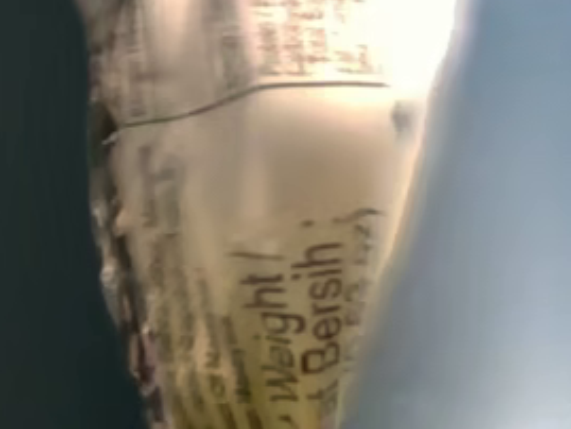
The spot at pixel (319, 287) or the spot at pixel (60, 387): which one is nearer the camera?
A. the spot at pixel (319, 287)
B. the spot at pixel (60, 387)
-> A
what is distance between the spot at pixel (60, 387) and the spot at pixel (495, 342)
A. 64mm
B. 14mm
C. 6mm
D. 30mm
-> A
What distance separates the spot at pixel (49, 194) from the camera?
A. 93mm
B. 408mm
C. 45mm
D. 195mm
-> A
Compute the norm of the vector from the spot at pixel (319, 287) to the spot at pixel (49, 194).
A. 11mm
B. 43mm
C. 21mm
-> B
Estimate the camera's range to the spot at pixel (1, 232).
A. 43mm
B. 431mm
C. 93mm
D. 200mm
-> C
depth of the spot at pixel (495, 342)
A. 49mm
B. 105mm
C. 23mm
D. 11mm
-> B
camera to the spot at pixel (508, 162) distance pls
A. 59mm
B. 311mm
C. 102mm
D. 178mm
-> C
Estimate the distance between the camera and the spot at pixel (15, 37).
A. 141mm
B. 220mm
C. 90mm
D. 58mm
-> C
